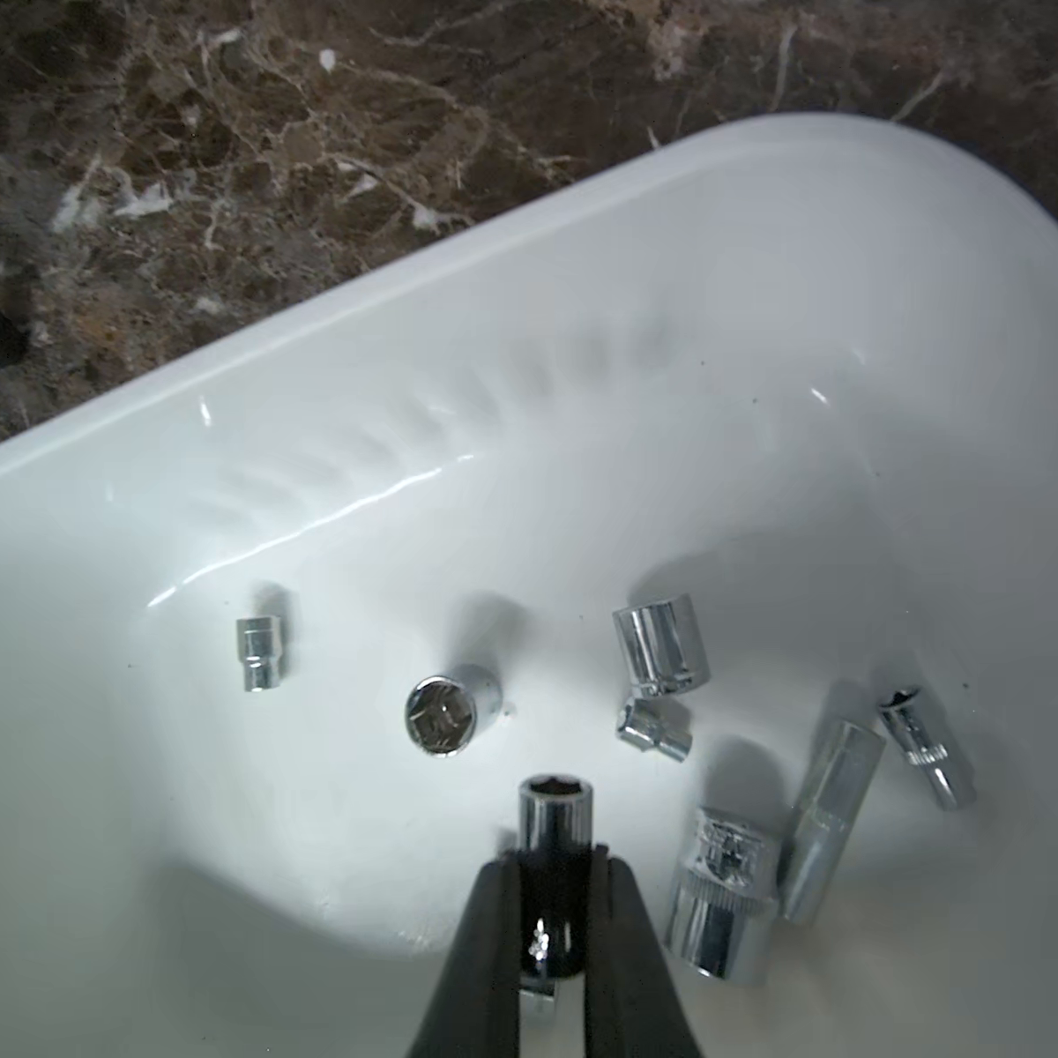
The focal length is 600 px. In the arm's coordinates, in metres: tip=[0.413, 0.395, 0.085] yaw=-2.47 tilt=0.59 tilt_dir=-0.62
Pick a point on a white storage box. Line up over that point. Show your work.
White storage box: pixel (623, 367)
Spot straight below the gripper: (550, 881)
Gap right in the image: about 0.010 m
Gap up in the image: about 0.097 m
Image right, in the arm's axes = (cos(yaw), sin(yaw)) = (cos(-2.47), sin(-2.47)) = (-0.783, -0.622)
Image up, in the arm's axes = (-sin(yaw), cos(yaw)) = (0.622, -0.783)
Move = gap right * image right + gap up * image up = 0.010 * (-0.783, -0.622) + 0.097 * (0.622, -0.783) = (0.053, -0.082) m
Target = tip + move = (0.413, 0.395) + (0.053, -0.082) = (0.466, 0.313) m
Length of the move = sqrt(0.053^2 + (-0.082)^2) = 0.098 m
Already lined up (within 0.02 m)? 0.098 >= 0.02, so no
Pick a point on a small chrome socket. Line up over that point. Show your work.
Small chrome socket: pixel (555, 821)
Spot straight below the gripper: (550, 881)
Gap right in the image: about 0.002 m
Gap up in the image: about 0.011 m
Image right, in the arm's axes = (cos(yaw), sin(yaw)) = (cos(-2.47), sin(-2.47)) = (-0.783, -0.622)
Image up, in the arm's axes = (-sin(yaw), cos(yaw)) = (0.622, -0.783)
Move = gap right * image right + gap up * image up = 0.002 * (-0.783, -0.622) + 0.011 * (0.622, -0.783) = (0.005, -0.010) m
Target = tip + move = (0.413, 0.395) + (0.005, -0.010) = (0.418, 0.385) m
Length of the move = sqrt(0.005^2 + (-0.010)^2) = 0.011 m
Already lined up (within 0.02 m)? 0.011 < 0.02, so yes
